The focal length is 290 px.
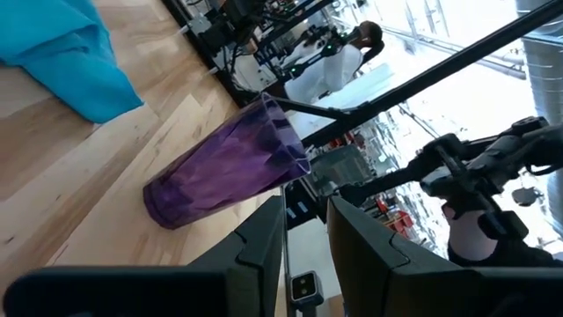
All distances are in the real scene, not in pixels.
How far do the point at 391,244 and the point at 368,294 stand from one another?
0.046ft

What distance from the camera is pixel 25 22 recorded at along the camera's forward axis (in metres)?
0.218

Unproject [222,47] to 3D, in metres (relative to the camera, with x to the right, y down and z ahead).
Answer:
(-0.153, -0.283, 0.707)

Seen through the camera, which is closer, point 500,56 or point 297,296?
point 297,296

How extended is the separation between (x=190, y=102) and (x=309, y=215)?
1.883ft

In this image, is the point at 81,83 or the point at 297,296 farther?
the point at 297,296

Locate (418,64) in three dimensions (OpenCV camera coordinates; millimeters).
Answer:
(2002, -1428, 4205)

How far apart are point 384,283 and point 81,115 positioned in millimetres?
310

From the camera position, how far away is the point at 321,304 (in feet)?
1.531

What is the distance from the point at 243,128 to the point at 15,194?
0.166 metres

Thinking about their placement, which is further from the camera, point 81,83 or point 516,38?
point 516,38

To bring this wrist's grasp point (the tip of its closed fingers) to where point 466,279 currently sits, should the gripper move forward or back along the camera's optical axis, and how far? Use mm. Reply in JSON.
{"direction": "back", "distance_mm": 71}

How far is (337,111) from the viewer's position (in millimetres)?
764

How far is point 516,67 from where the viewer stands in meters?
2.820

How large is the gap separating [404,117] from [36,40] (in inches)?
187.73

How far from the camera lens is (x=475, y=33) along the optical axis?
3.312m

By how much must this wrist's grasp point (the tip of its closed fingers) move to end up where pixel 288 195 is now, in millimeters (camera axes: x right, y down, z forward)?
(5, 89, 799)

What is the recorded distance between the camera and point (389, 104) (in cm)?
74.5

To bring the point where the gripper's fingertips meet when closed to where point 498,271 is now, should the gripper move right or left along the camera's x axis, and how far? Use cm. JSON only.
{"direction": "right", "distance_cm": 1.7}

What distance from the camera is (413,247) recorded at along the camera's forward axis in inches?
2.64

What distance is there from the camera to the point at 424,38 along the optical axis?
4.044 m

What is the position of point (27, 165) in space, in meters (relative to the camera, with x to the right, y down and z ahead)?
(-0.187, 0.004, 0.206)

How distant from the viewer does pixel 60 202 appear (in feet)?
0.701

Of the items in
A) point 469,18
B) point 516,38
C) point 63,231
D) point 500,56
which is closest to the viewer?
point 63,231

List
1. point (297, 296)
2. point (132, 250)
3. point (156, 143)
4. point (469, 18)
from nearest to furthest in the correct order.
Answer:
point (132, 250) → point (156, 143) → point (297, 296) → point (469, 18)

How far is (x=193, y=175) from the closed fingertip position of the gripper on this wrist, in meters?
0.186

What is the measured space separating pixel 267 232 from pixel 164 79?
46.0cm
